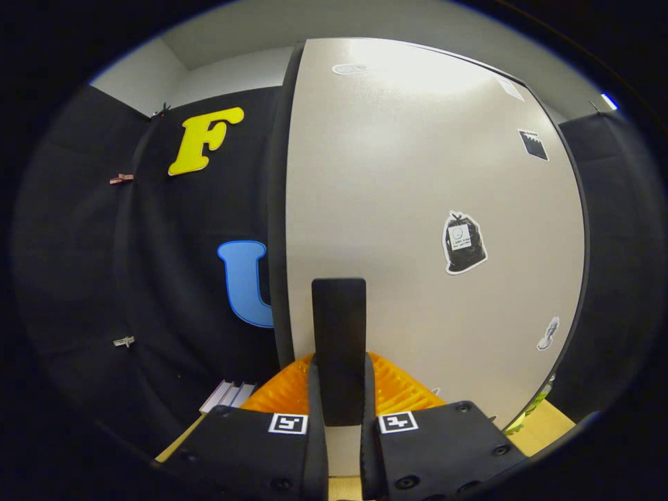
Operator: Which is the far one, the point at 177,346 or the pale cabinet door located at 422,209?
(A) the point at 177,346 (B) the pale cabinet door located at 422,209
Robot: (A) the point at 177,346
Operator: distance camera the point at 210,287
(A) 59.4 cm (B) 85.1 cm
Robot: (A) 59.4 cm
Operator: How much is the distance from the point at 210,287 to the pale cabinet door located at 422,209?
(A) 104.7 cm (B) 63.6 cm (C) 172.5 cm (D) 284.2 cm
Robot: (B) 63.6 cm
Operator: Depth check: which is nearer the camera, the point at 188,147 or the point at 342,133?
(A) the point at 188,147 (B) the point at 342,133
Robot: (B) the point at 342,133
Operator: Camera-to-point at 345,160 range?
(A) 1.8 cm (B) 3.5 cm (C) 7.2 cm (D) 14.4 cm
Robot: (D) 14.4 cm
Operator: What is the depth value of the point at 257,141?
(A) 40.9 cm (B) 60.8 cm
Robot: (B) 60.8 cm
